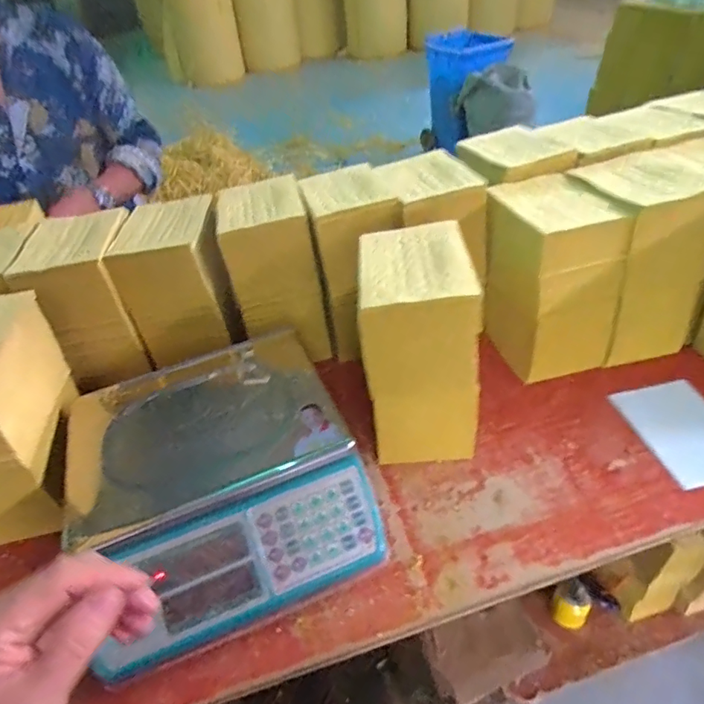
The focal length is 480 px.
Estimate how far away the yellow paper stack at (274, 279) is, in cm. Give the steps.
Opposite edges: (276, 177), (314, 361)
Actual span ≈ 29.2 cm
Apparent span = √((314 - 276)² + (361 - 177)²) = 188 px
Distance from the camera = focal length · actual span / apparent span = 480 · 29.2 / 188 = 74.6 cm
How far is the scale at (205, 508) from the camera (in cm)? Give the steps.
Opposite edges: (64, 550), (354, 439)
Actual span ≈ 34.0 cm
Apparent span = √((354 - 64)² + (550 - 439)²) = 311 px
Distance from the camera = focal length · actual span / apparent span = 480 · 34.0 / 311 = 52.5 cm
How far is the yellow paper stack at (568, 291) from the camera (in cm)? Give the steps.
Opposite edges: (557, 173), (557, 377)
Actual span ≈ 28.8 cm
Apparent span = 377 - 173 = 204 px
Distance from the camera = focal length · actual span / apparent span = 480 · 28.8 / 204 = 67.8 cm
